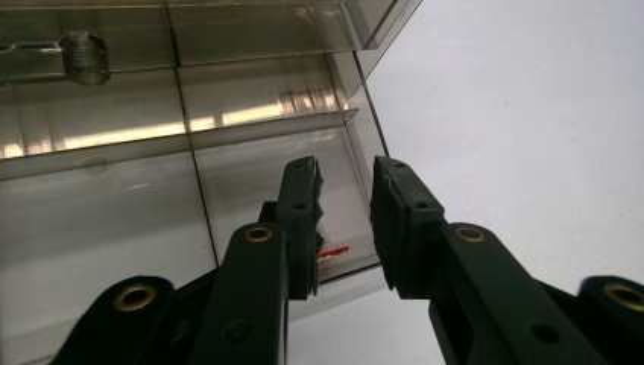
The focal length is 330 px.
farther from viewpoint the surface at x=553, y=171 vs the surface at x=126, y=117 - the surface at x=553, y=171
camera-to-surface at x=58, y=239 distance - 0.119 m
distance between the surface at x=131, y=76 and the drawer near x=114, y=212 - 0.059 m
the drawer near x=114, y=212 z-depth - 0.127 m
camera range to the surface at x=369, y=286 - 0.148 m
